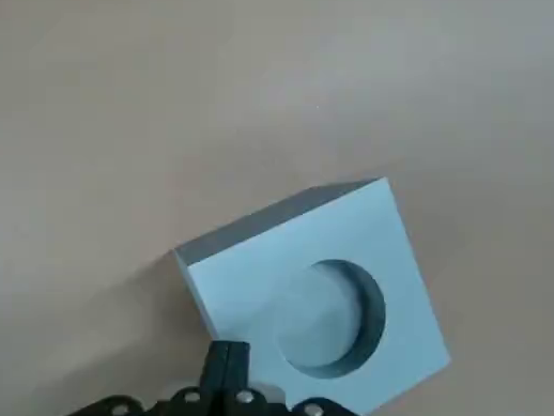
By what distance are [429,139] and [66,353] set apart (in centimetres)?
24.3

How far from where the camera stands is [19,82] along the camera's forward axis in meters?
0.198

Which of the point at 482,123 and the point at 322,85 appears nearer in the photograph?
the point at 322,85

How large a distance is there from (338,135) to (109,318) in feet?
0.537

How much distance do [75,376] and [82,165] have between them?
11.1 cm

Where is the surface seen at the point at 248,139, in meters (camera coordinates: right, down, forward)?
(-0.016, -0.038, 0.232)

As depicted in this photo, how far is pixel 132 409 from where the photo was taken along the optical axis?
10.1cm

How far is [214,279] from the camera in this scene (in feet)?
0.498

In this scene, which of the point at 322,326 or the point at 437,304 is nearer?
the point at 322,326

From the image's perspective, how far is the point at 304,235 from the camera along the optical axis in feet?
0.535

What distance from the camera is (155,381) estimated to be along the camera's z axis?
218 millimetres

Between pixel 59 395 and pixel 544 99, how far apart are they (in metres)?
0.349

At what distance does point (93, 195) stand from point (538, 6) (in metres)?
0.303

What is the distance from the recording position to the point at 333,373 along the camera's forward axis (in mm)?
172

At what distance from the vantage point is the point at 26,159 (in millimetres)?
199

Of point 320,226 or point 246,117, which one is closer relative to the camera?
point 320,226

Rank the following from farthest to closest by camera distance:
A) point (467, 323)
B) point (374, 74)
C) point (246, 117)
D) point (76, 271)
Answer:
1. point (467, 323)
2. point (374, 74)
3. point (246, 117)
4. point (76, 271)

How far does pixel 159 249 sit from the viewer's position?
0.219 metres

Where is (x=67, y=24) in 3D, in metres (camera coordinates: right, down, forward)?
(-0.104, -0.092, 0.205)

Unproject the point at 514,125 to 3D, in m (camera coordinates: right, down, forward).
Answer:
(0.156, -0.054, 0.284)

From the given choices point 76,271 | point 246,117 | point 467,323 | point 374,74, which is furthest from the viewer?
point 467,323

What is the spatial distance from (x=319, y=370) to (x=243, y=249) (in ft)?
0.211

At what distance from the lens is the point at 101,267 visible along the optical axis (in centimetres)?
21.0
